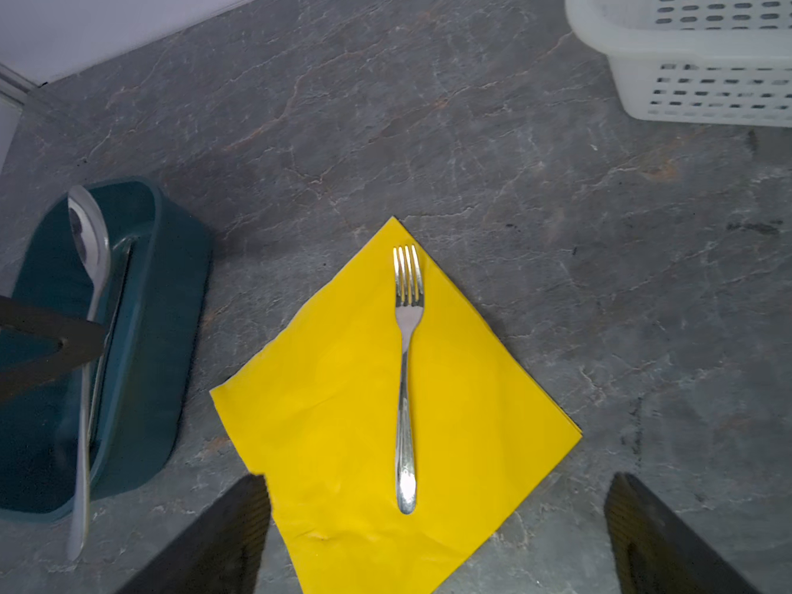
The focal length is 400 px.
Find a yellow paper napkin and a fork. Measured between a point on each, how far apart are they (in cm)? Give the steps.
Yellow paper napkin: at (306, 406), depth ≈ 29.6 cm
Fork: at (404, 256), depth ≈ 30.5 cm
Offset in the image plane ≈ 12.7 cm
Depth offset = 30.5 − 29.6 = 0.9 cm
Straight-line distance = √(offset in the image plane² + depth offset²) = √(12.7² + 0.9²) = 12.7 cm
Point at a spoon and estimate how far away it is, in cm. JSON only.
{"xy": [86, 219], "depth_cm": 19.5}
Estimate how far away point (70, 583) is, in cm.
32.1
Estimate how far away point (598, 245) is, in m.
0.27
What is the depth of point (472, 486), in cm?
24.5
